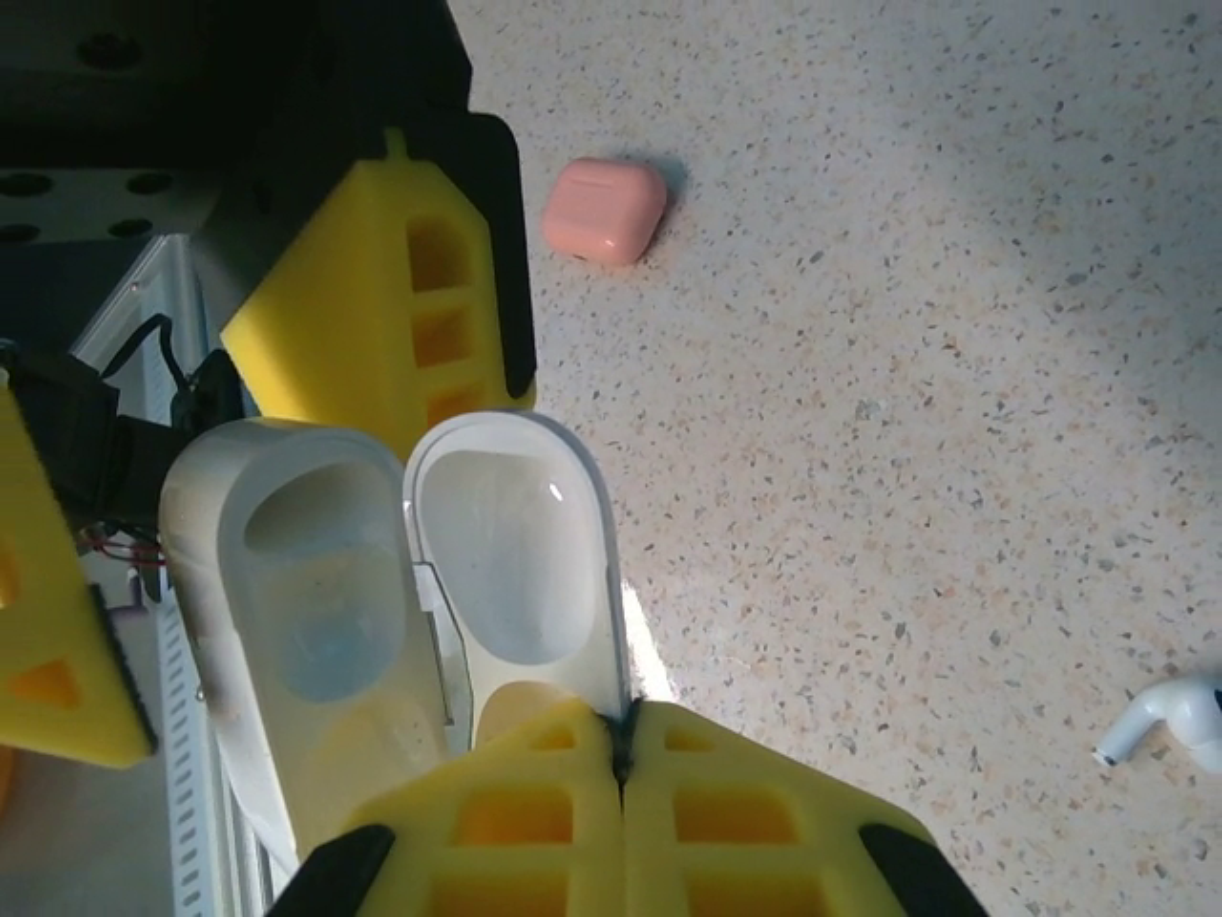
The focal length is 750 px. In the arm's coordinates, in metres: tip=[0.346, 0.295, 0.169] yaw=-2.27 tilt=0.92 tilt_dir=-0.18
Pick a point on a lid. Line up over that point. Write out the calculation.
Lid: at (506, 505)
Where the gripper would land: (922, 716)
Error right in the image ≈ 0.001 m
Error up in the image ≈ 0.025 m
Image right, in the arm's axes = (cos(yaw), sin(yaw)) = (cos(-2.27), sin(-2.27)) = (-0.644, -0.765)
Image up, in the arm's axes = (-sin(yaw), cos(yaw)) = (0.765, -0.644)
Move = error right * image right + error up * image up = 0.001 * (-0.644, -0.765) + 0.025 * (0.765, -0.644) = (0.018, -0.017) m
Target = tip + move = (0.346, 0.295) + (0.018, -0.017) = (0.364, 0.278) m
Distance to move = sqrt(0.018^2 + (-0.017)^2) = 0.025 m
Already lined up (within 0.02 m)? 0.025 >= 0.02, so no
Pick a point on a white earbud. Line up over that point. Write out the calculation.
White earbud: at (1186, 702)
Where the gripper would land: (922, 716)
Error right in the image ≈ 0.063 m
Error up in the image ≈ 0.004 m
Image right, in the arm's axes = (cos(yaw), sin(yaw)) = (cos(-2.27), sin(-2.27)) = (-0.644, -0.765)
Image up, in the arm's axes = (-sin(yaw), cos(yaw)) = (0.765, -0.644)
Move = error right * image right + error up * image up = 0.063 * (-0.644, -0.765) + 0.004 * (0.765, -0.644) = (-0.038, -0.051) m
Target = tip + move = (0.346, 0.295) + (-0.038, -0.051) = (0.308, 0.244) m
Distance to move = sqrt((-0.038)^2 + (-0.051)^2) = 0.064 m
Already lined up (within 0.02 m)? 0.064 >= 0.02, so no
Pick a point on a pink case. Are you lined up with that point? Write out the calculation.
Pink case: at (604, 209)
Where the gripper would land: (922, 716)
Error right in the image ≈ -0.097 m
Error up in the image ≈ 0.204 m
Image right, in the arm's axes = (cos(yaw), sin(yaw)) = (cos(-2.27), sin(-2.27)) = (-0.644, -0.765)
Image up, in the arm's axes = (-sin(yaw), cos(yaw)) = (0.765, -0.644)
Move = error right * image right + error up * image up = -0.097 * (-0.644, -0.765) + 0.204 * (0.765, -0.644) = (0.219, -0.057) m
Target = tip + move = (0.346, 0.295) + (0.219, -0.057) = (0.565, 0.238) m
Distance to move = sqrt(0.219^2 + (-0.057)^2) = 0.226 m
Lined up (within 0.02 m)? 0.226 >= 0.02, so no
